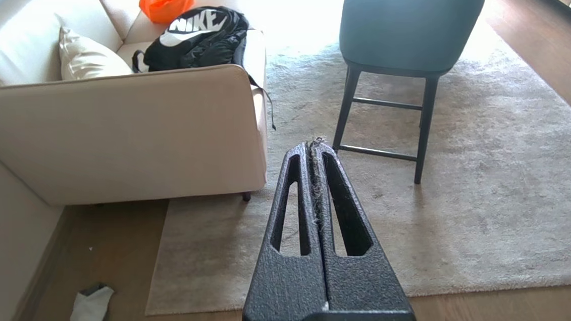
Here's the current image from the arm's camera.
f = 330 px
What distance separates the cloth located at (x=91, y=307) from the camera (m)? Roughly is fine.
1.08 metres
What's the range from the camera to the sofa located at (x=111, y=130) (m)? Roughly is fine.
0.97 metres
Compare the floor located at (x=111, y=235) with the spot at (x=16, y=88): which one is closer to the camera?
the spot at (x=16, y=88)
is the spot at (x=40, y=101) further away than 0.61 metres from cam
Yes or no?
yes
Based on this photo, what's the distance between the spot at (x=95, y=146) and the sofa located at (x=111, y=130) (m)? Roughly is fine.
0.10 metres
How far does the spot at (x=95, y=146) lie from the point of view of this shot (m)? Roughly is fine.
1.01 metres
